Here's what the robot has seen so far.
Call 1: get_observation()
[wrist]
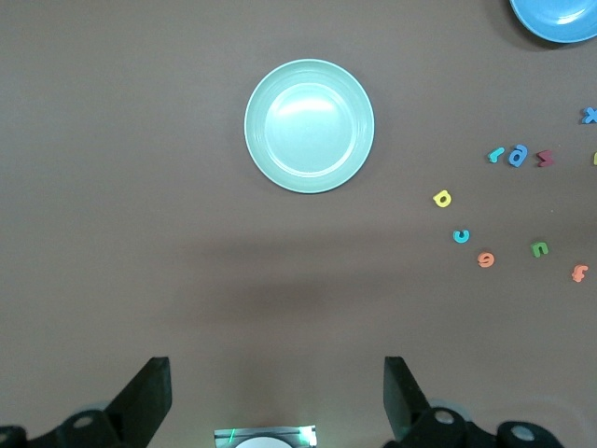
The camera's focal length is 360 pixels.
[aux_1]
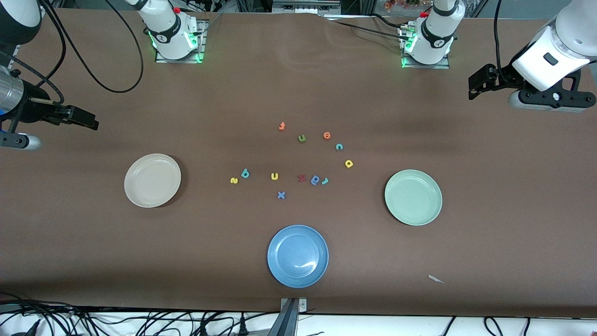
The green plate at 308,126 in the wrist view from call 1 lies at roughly 56.6 cm from the camera.
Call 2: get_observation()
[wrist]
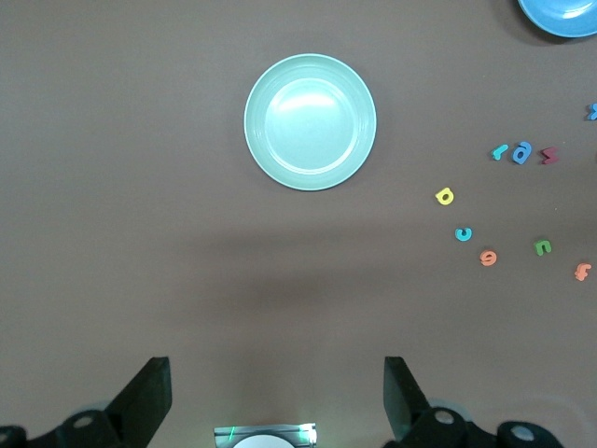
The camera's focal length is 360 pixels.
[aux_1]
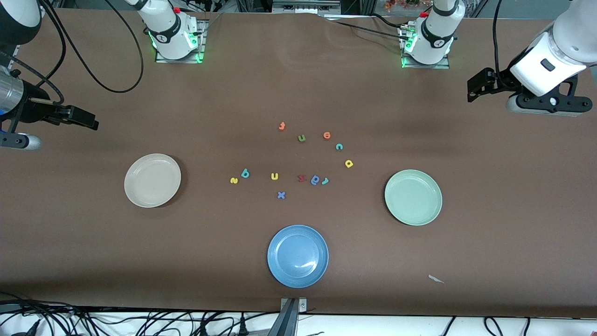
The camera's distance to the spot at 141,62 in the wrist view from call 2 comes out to 53.7 cm.
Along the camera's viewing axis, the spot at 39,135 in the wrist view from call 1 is 56.6 cm out.
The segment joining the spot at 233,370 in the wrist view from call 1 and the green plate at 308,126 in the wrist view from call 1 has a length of 44.9 cm.
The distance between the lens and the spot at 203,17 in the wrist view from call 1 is 53.6 cm.
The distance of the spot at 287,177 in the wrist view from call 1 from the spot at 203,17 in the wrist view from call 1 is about 26.8 cm.
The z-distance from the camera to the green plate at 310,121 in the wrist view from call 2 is 55.6 cm.
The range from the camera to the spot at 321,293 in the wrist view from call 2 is 62.5 cm.
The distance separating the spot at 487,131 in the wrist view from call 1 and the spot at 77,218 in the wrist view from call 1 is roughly 68.6 cm.
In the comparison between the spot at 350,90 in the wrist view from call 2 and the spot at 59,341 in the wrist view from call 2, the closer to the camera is the spot at 350,90 in the wrist view from call 2.
